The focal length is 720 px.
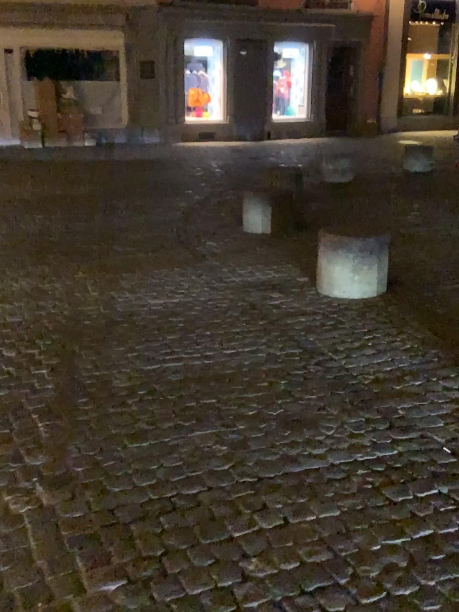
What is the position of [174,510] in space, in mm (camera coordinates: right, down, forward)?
(-186, 688, 2398)

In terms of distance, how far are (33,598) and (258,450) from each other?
1.10 metres

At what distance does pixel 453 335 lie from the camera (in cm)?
408

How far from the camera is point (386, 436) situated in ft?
9.70

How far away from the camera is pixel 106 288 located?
4.94 metres

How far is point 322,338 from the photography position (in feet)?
13.3

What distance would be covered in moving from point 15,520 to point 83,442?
544 millimetres

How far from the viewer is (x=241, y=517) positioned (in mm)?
2373

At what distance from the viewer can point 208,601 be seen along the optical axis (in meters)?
1.97

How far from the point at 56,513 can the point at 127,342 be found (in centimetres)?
165

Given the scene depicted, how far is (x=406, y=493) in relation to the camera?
254cm

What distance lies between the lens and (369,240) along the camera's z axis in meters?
4.96

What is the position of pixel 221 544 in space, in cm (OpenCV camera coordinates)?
(-3, 74, 223)

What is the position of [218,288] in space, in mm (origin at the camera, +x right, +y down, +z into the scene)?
(-80, -123, 4990)

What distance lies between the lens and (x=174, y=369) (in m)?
3.59
